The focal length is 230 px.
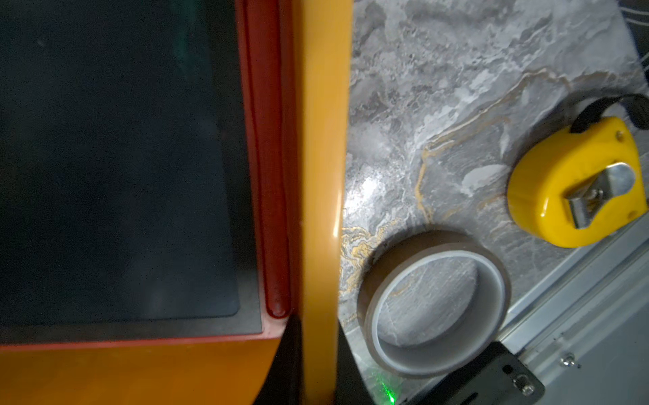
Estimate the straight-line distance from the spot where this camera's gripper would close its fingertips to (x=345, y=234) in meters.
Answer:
0.048

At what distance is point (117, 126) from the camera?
0.301ft

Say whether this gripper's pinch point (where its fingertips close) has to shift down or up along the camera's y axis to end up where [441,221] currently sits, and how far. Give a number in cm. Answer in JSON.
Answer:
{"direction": "up", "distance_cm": 3.8}

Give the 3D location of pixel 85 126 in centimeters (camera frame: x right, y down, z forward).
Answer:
(-9.3, -2.7, 9.1)

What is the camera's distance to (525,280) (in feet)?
0.505

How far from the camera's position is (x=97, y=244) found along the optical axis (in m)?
0.107

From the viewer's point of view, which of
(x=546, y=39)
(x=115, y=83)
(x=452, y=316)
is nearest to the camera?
(x=115, y=83)

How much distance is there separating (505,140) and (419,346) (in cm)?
13.3

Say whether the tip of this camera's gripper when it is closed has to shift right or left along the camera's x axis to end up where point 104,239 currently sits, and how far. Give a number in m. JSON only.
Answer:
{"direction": "left", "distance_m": 0.100}

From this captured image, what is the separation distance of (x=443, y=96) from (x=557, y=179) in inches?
2.72

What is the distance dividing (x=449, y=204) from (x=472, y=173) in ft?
0.065

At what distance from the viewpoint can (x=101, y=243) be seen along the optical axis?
0.107 metres

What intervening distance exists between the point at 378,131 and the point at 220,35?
0.078 meters

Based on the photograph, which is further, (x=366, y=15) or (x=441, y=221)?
(x=441, y=221)

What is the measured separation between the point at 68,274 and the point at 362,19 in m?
0.178

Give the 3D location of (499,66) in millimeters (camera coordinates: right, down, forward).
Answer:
(92, -62, 113)

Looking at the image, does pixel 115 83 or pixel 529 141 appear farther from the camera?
pixel 529 141

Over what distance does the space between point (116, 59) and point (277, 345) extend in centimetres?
14.3

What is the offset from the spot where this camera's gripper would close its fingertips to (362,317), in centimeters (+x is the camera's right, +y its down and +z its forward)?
(2.7, 1.4, 3.8)

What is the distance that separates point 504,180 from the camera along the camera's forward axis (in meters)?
0.131

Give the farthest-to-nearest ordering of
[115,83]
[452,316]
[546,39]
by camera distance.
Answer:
[452,316] > [546,39] > [115,83]

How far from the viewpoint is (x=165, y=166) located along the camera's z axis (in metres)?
0.098

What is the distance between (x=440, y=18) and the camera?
10.4 centimetres

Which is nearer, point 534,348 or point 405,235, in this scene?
point 405,235

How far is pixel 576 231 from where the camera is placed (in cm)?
12.1

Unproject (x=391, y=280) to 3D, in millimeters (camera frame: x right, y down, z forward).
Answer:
(41, 41, 122)

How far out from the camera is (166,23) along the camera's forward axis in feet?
0.274
